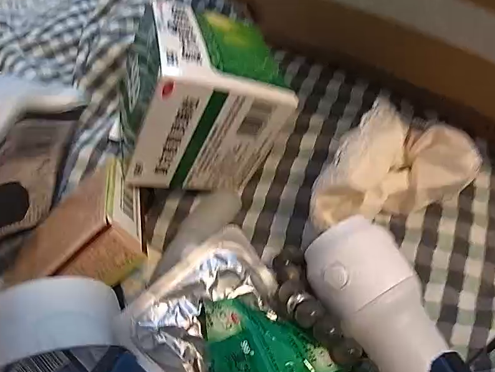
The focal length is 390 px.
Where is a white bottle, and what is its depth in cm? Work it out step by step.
Location: (373, 313)
Edges: (357, 343), (423, 300)
Apparent size = sqrt((423 - 357)^2 + (343 - 300)^2) = 79 px
Real size: about 3.2 cm
Distance = focal length * real size / apparent size = 390 * 3.2 / 79 = 15.8 cm
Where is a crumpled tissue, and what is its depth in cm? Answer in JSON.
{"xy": [398, 170], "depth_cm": 18.5}
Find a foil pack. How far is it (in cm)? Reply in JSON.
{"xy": [186, 299], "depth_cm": 16.3}
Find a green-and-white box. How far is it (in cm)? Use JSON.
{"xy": [197, 107], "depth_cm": 15.6}
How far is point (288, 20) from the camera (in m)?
0.23
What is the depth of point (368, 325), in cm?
14.5
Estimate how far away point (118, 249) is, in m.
0.16
